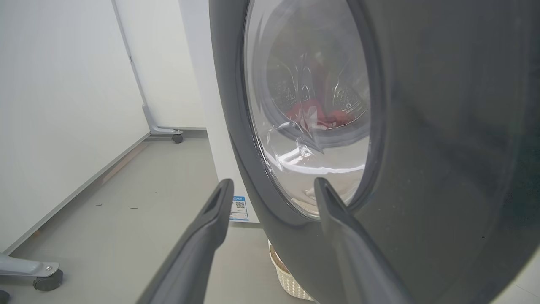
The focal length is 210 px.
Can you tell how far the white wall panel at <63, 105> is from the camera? 66 centimetres
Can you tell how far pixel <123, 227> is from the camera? 65 centimetres
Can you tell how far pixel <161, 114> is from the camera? 109 centimetres
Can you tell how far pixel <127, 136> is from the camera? 96 centimetres
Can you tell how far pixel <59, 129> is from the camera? 65 centimetres
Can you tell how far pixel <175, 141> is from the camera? 111 centimetres
